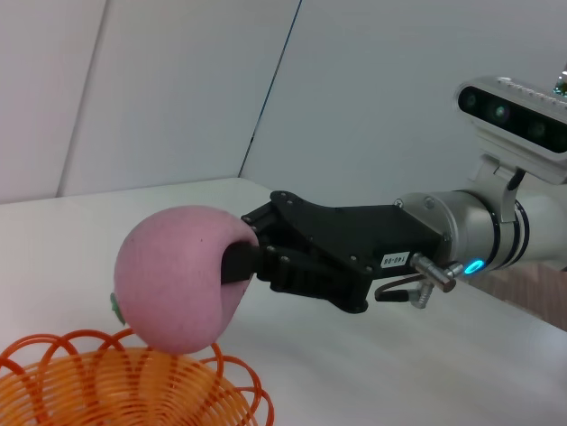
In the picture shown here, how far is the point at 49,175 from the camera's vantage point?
53.1 centimetres

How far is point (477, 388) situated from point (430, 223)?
23.1 cm

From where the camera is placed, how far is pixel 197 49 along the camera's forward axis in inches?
25.62

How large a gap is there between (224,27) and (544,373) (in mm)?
535

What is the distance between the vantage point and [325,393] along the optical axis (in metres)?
0.398

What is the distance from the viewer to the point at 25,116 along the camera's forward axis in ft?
1.559

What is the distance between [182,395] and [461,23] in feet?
2.123

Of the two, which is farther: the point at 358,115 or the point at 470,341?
the point at 358,115

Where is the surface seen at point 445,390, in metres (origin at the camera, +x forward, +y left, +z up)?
(0.470, -0.137, -0.150)

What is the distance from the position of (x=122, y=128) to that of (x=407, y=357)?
0.374 meters

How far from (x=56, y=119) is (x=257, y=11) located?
0.336m

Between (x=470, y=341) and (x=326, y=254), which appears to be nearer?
(x=326, y=254)

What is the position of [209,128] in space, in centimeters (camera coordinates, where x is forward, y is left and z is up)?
(75.7, 10.2, 11.6)

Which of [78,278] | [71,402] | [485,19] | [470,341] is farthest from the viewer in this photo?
[485,19]

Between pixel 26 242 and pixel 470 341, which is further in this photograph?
pixel 470 341

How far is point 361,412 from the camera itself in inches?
15.44

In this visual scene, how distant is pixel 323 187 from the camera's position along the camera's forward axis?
2.846 feet

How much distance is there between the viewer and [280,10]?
2.571 ft

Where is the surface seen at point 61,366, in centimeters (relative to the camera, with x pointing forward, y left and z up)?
(28.0, 11.3, -7.8)

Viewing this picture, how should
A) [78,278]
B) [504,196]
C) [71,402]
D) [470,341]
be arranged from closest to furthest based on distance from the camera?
1. [71,402]
2. [504,196]
3. [78,278]
4. [470,341]

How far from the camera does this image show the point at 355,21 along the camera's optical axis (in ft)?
2.637

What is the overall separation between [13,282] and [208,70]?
0.392 m

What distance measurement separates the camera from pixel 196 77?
67.3 centimetres
